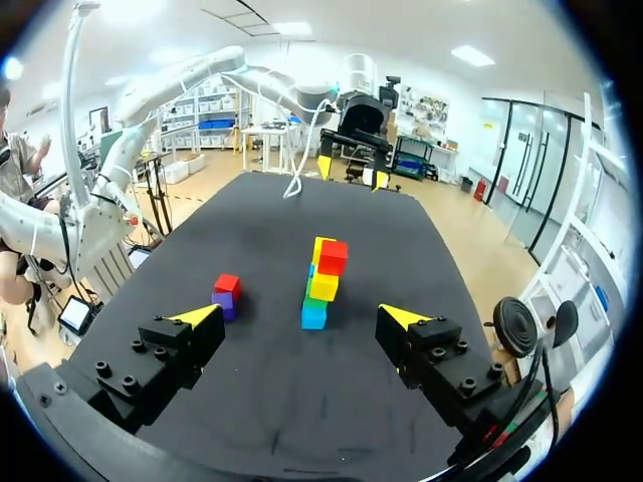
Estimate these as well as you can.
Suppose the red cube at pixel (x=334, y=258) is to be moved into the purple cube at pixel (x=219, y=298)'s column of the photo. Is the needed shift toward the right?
no

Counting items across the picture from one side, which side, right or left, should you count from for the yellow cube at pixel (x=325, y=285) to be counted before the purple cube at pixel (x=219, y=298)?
right

